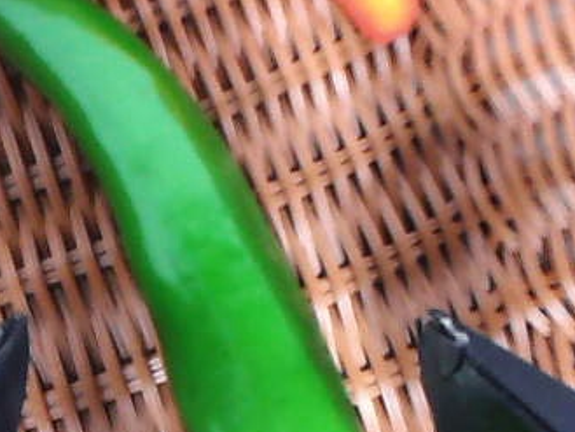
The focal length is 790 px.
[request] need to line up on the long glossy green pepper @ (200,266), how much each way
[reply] 0.2 inches to the left, then 0.4 inches up
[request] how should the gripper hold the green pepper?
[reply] gently, across its narrow width
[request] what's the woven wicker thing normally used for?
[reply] holding or carrying items
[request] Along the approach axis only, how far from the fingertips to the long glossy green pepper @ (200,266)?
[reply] about 0.3 inches
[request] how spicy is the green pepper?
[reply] Can't tell its spiciness from a photo.
